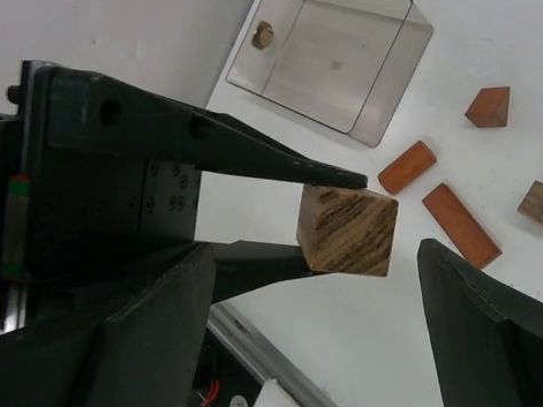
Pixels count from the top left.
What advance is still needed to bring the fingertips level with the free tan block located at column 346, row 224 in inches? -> Close to 0.6 inches.
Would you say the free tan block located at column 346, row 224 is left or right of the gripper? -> The free tan block located at column 346, row 224? right.
